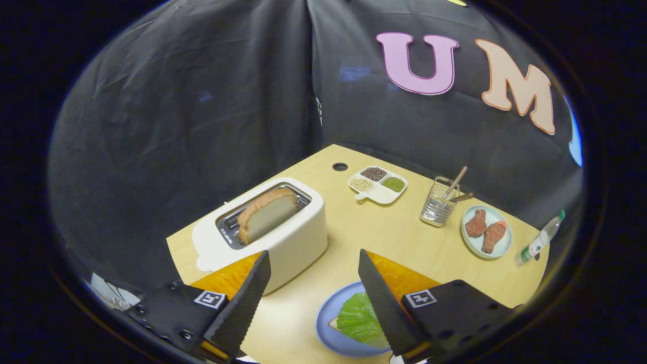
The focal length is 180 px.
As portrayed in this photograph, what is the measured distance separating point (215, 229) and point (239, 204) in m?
0.063

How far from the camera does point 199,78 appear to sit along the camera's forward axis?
429 millimetres

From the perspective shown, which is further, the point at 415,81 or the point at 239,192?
the point at 239,192

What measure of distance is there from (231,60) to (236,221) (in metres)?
0.669

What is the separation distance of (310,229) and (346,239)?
17.3 cm

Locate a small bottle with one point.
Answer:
[539,237]

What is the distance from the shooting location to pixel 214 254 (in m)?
0.188

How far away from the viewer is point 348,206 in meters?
0.500

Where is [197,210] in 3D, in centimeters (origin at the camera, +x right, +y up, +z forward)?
(-54.3, -13.9, 64.6)

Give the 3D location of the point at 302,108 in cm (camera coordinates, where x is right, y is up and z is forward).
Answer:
(-9.9, 39.6, 79.7)

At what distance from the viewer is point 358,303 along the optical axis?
258 millimetres

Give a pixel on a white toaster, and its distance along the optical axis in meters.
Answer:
[288, 237], 0.233 meters

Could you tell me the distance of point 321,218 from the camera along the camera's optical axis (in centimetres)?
28.5

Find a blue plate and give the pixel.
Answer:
(330, 324)

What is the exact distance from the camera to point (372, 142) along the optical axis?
0.766m

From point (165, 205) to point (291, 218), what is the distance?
2.153 ft

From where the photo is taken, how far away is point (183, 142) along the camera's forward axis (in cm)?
50.6

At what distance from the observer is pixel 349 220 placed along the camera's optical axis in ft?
1.504

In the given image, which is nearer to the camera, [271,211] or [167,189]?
[271,211]

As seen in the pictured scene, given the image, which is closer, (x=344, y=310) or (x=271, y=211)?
(x=271, y=211)
